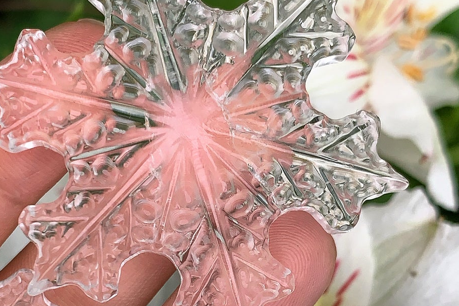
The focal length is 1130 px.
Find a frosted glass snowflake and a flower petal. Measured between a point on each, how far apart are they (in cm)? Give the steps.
Frosted glass snowflake: pixel (186, 130), depth ≈ 20.3 cm
Flower petal: pixel (422, 274), depth ≈ 20.7 cm
Difference across the image ≈ 5.1 cm
Depth difference = 20.7 - 20.3 = 0.4 cm
Distance = √(difference across the image² + depth difference²) = √(5.1² + 0.4²) = 5.1 cm
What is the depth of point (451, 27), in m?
0.241
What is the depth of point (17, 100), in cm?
19.6
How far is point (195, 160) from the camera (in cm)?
20.3
